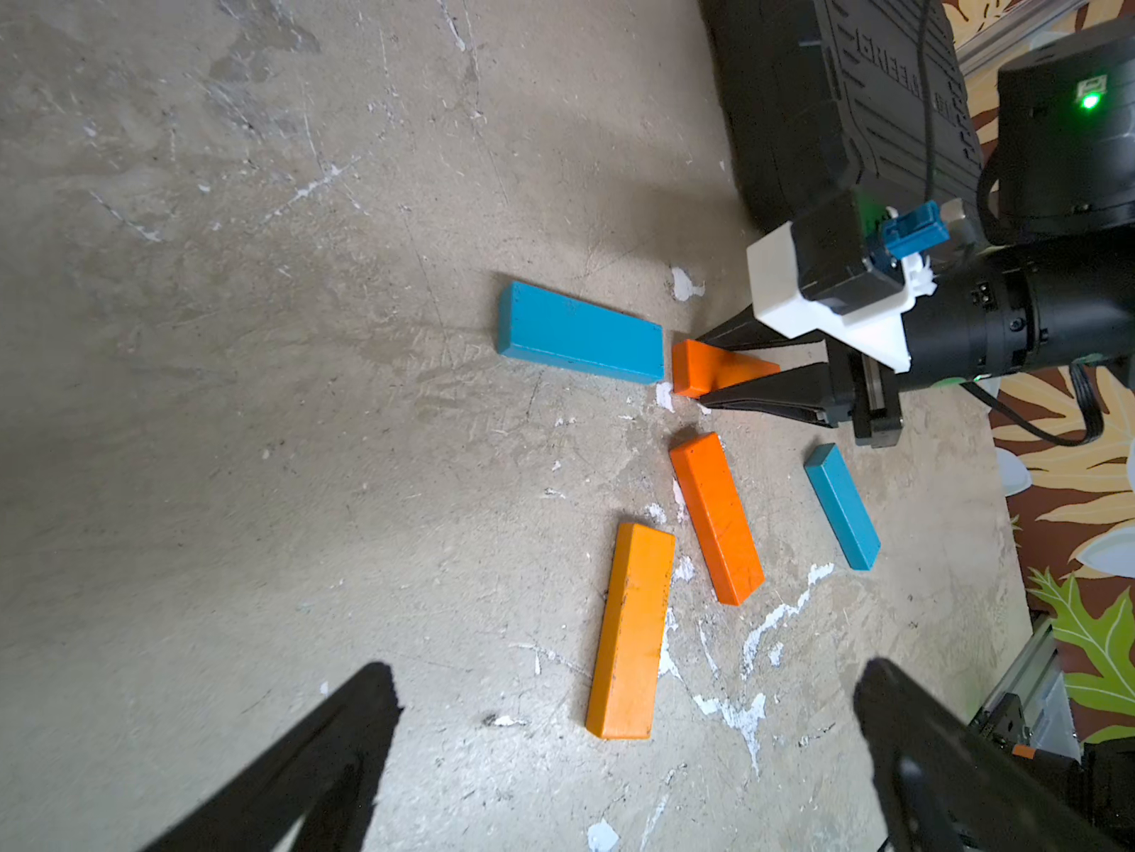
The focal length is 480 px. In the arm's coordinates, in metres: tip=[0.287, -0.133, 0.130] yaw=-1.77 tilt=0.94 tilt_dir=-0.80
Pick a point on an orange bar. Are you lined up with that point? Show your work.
Orange bar: at (706, 368)
Spot straight below the gripper: (447, 623)
Gap right in the image ≈ 0.133 m
Gap up in the image ≈ 0.124 m
Image right, in the arm's axes = (cos(yaw), sin(yaw)) = (cos(-1.77), sin(-1.77)) = (-0.198, -0.980)
Image up, in the arm's axes = (-sin(yaw), cos(yaw)) = (0.980, -0.198)
Move = gap right × image right + gap up × image up = 0.133 × (-0.198, -0.980) + 0.124 × (0.980, -0.198) = (0.095, -0.155) m
New position = tip + move = (0.287, -0.133) + (0.095, -0.155) = (0.382, -0.288) m
Length of the move = √(0.095² + (-0.155)²) = 0.182 m
Lined up (within 0.02 m)? 0.182 ≥ 0.02, so no
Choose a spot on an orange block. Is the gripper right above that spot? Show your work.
Orange block: at (645, 548)
Spot straight below the gripper: (447, 623)
Gap right in the image ≈ 0.087 m
Gap up in the image ≈ 0.027 m
Image right, in the arm's axes = (cos(yaw), sin(yaw)) = (cos(-1.77), sin(-1.77)) = (-0.198, -0.980)
Image up, in the arm's axes = (-sin(yaw), cos(yaw)) = (0.980, -0.198)
Move = gap right × image right + gap up × image up = 0.087 × (-0.198, -0.980) + 0.027 × (0.980, -0.198) = (0.009, -0.091) m
New position = tip + move = (0.287, -0.133) + (0.009, -0.091) = (0.296, -0.224) m
Length of the move = √(0.009² + (-0.091)²) = 0.091 m
Lined up (within 0.02 m)? 0.091 ≥ 0.02, so no
